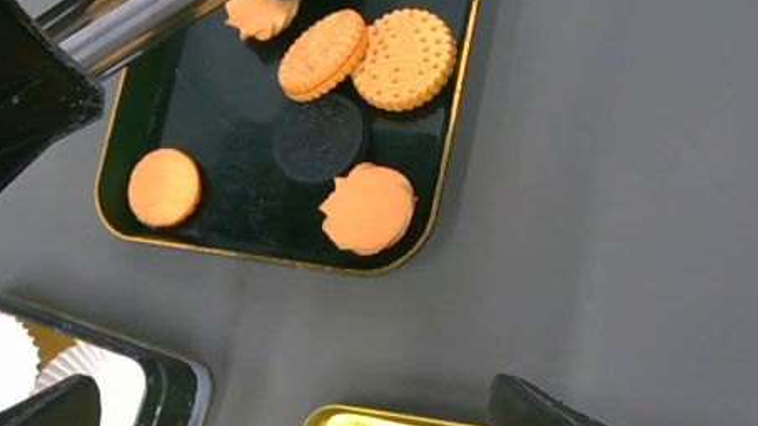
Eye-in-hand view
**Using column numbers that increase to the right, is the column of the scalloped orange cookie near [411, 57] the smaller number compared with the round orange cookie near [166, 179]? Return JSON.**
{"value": "no"}

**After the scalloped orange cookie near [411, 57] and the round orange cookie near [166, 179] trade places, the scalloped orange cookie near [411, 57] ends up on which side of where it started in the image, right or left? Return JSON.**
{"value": "left"}

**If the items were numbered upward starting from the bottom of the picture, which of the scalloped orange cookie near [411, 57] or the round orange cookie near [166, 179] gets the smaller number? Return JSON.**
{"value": "the round orange cookie"}

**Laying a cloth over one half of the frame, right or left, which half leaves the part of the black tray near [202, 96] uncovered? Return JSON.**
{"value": "right"}

